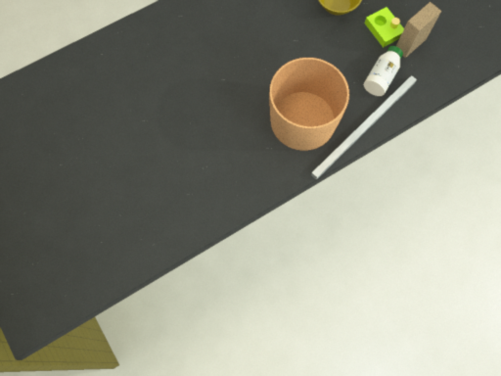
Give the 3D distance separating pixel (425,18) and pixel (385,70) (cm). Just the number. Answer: 11.6
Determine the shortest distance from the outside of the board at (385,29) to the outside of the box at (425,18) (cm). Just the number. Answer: 0.8
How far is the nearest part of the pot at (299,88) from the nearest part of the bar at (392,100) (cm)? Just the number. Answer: 2.4
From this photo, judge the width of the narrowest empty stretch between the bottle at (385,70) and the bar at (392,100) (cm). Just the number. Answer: 1.2
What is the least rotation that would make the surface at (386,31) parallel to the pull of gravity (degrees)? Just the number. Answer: 88
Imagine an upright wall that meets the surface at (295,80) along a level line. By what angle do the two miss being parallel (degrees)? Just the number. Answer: 4
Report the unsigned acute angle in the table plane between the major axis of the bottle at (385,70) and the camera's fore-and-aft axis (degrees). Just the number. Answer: 30
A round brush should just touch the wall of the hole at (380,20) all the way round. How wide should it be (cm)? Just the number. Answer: 2.5
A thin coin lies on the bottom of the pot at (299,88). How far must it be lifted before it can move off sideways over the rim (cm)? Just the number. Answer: 10.8
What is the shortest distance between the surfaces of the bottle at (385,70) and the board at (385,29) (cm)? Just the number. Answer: 1.6
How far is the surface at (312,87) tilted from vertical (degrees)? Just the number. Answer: 5
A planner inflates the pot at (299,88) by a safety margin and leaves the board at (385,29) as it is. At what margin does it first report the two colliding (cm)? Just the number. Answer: 16.8
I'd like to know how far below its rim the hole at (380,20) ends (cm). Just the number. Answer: 1.5
